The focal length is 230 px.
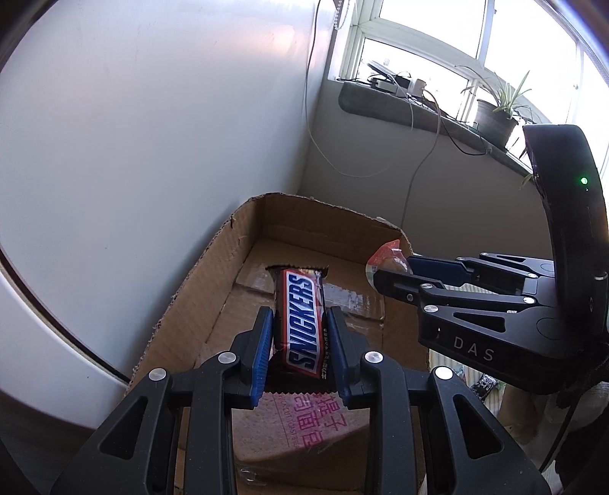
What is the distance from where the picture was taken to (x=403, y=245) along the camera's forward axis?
0.731 ft

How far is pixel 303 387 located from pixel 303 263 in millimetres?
167

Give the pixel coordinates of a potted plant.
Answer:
(495, 118)

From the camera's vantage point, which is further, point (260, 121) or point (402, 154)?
point (402, 154)

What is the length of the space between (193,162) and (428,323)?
165 millimetres

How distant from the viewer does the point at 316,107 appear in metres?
0.49

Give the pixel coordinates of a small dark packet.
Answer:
(483, 385)

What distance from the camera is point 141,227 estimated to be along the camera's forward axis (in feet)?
0.35

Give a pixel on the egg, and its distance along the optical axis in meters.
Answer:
[386, 253], 0.170 meters

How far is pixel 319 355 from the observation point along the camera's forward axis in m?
0.10

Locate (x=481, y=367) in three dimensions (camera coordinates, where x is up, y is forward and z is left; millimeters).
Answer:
(-45, 63, -71)

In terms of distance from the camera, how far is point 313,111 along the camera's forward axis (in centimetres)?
47.1

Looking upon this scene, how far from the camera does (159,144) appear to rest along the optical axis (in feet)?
0.33

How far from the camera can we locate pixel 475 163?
0.46m

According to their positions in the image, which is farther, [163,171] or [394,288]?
[394,288]

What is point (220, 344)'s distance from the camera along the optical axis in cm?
17.5

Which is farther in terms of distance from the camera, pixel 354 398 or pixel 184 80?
pixel 184 80

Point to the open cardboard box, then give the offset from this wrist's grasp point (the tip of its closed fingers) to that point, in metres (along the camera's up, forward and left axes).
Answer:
[213, 274], offset (0.017, 0.050, 0.070)

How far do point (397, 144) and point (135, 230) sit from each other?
582 mm

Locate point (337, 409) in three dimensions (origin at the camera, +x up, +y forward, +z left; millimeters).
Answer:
(-96, 120, -23)

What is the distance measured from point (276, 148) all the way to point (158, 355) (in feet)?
0.97
